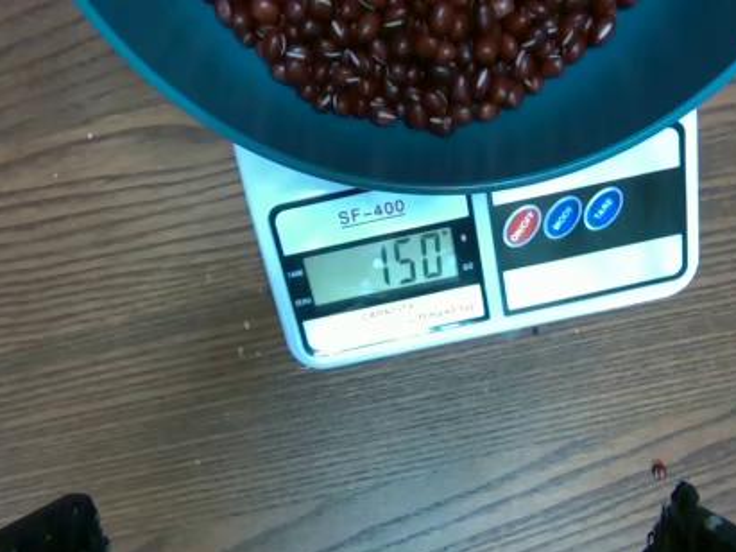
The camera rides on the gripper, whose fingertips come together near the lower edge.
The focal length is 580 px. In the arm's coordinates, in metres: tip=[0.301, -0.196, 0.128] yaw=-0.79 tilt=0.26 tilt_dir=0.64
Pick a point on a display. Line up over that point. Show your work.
Display: pixel (405, 260)
Going straight down, the gripper lands at: (374, 349)
Offset right in the image ≈ 0.010 m
Offset up in the image ≈ 0.033 m
Image right, in the arm's axes = (cos(yaw), sin(yaw)) = (cos(-0.79), sin(-0.79)) = (0.704, -0.710)
Image up, in the arm's axes = (-sin(yaw), cos(yaw)) = (0.710, 0.704)
Move = offset right × image right + offset up × image up = 0.010 × (0.704, -0.710) + 0.033 × (0.710, 0.704) = (0.030, 0.016) m
New position = tip + move = (0.301, -0.196) + (0.030, 0.016) = (0.331, -0.180) m
Length of the move = √(0.030² + 0.016²) = 0.034 m
Lined up before moving (within 0.02 m)? 0.034 ≥ 0.02, so no
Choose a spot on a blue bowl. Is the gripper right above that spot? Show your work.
Blue bowl: pixel (683, 45)
Going straight down, the gripper lands at: (374, 349)
Offset right in the image ≈ 0.070 m
Offset up in the image ≈ 0.089 m
Image right, in the arm's axes = (cos(yaw), sin(yaw)) = (cos(-0.79), sin(-0.79)) = (0.704, -0.710)
Image up, in the arm's axes = (-sin(yaw), cos(yaw)) = (0.710, 0.704)
Move = offset right × image right + offset up × image up = 0.070 × (0.704, -0.710) + 0.089 × (0.710, 0.704) = (0.112, 0.013) m
New position = tip + move = (0.301, -0.196) + (0.112, 0.013) = (0.413, -0.183) m
Length of the move = √(0.112² + 0.013²) = 0.113 m
Lined up (within 0.02 m)? 0.113 ≥ 0.02, so no
